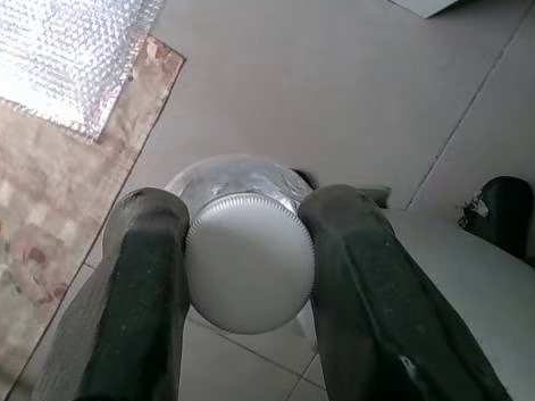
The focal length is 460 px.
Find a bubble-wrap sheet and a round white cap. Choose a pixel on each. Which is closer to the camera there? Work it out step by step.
Bubble-wrap sheet: pixel (32, 11), depth ~ 57.9 cm
Round white cap: pixel (249, 250), depth ~ 8.8 cm
Compare the depths: 8.8 < 57.9
Closer: round white cap
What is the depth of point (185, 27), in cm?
58.4
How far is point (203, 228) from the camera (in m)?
0.089
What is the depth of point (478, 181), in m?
0.605
